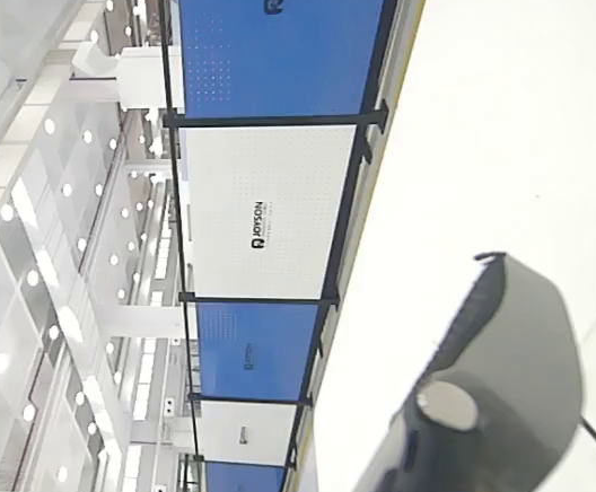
Q: depth of the spot at (x=585, y=31)
A: 26.5 centimetres
Q: Could you tell me how far apart the spot at (x=247, y=164) and the spot at (x=520, y=222) really are?
A: 250.5 centimetres
Q: How far is it from the spot at (x=529, y=310) over to the spot at (x=40, y=181)?
A: 599.0 centimetres
Q: What is the Euclidean distance between the spot at (x=585, y=31) and the spot at (x=464, y=391)?
A: 23.2 centimetres
Q: How far is the spot at (x=567, y=252) from me, looking through this camera?
A: 27.1 centimetres
Q: Of the two, the spot at (x=464, y=391) and the spot at (x=520, y=222), which is closest to the camera?
A: the spot at (x=464, y=391)
